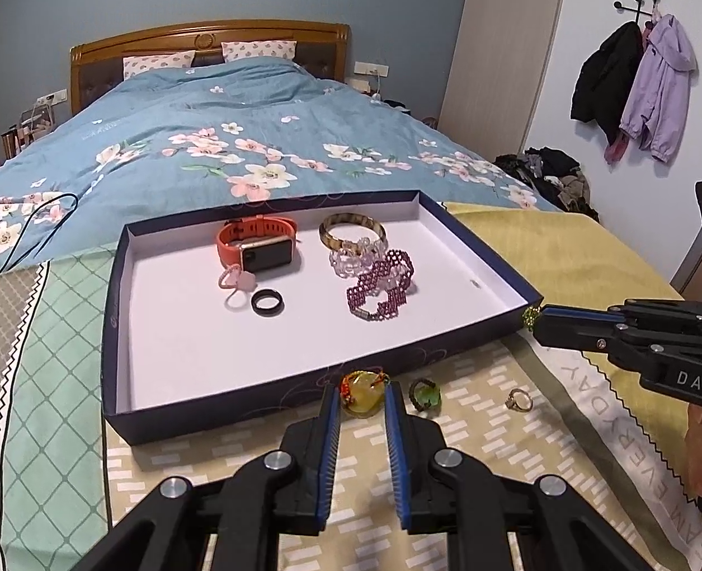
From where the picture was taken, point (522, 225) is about 0.410 metres away.
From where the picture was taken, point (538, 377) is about 0.218 metres away.
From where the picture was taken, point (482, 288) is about 0.292 metres away.
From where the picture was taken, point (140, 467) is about 0.134 metres away.
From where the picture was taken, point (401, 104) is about 2.354 metres away.
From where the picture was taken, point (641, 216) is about 1.159 metres away.
